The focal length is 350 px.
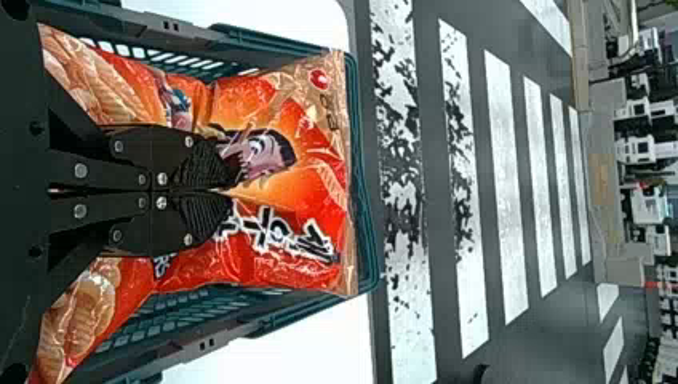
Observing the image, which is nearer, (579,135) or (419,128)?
(419,128)

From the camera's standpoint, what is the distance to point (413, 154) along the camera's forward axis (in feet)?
6.52

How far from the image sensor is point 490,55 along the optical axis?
9.498 feet

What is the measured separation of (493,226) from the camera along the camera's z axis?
2690 millimetres

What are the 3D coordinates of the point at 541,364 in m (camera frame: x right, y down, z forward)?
(1.919, 1.651, 3.262)

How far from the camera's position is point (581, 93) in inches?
199.52

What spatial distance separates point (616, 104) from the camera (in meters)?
5.09

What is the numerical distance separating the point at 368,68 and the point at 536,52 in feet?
10.09

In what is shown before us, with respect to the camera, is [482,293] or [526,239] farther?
[526,239]

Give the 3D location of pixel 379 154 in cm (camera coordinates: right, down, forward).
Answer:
(20.6, -18.3, 176.7)

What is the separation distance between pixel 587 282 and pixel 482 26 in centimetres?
399.2

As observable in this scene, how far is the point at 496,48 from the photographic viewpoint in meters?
3.02

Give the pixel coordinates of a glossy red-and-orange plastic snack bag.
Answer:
(299, 197)

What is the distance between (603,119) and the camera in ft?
19.30

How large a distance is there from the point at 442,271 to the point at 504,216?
1.09 m

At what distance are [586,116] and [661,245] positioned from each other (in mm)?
5055

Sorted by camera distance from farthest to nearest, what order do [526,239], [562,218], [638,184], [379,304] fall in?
[638,184] → [562,218] → [526,239] → [379,304]

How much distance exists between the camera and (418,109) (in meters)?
2.06
